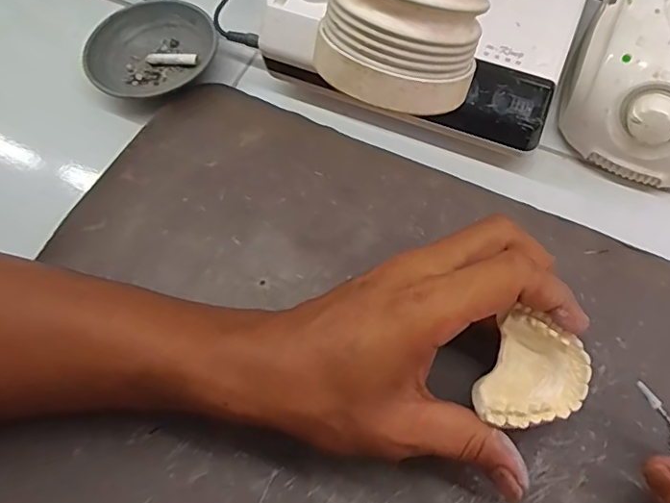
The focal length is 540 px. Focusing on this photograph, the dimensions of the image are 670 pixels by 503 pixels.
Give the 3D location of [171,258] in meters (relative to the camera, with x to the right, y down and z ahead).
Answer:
(-0.098, 0.001, 0.353)

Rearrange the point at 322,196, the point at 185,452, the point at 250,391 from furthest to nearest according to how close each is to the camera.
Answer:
the point at 322,196 > the point at 185,452 > the point at 250,391

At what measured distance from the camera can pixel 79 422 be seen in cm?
32.2

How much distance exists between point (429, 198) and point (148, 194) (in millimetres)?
184

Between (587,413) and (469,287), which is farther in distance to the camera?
(587,413)

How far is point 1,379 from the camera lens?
27.9cm

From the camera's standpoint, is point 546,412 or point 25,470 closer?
point 546,412

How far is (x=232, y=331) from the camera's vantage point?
0.908 ft

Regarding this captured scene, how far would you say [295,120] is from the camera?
14.93 inches

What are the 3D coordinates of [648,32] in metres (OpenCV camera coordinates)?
(0.181, -0.127, 0.273)

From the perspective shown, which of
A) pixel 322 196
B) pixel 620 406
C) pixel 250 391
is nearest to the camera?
pixel 250 391

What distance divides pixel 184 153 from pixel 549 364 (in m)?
0.266

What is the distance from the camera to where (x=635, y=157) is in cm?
29.8

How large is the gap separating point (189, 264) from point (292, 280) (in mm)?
64

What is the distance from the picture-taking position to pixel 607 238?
0.316 metres

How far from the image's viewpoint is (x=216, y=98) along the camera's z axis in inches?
15.51

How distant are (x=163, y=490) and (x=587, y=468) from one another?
8.44 inches

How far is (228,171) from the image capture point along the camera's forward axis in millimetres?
371

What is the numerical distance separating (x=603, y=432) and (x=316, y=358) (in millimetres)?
159

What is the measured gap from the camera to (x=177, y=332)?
10.84 inches

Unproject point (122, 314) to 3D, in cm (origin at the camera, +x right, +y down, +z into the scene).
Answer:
(-10.0, 2.8, 28.7)

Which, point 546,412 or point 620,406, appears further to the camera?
point 620,406

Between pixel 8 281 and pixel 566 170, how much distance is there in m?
0.322
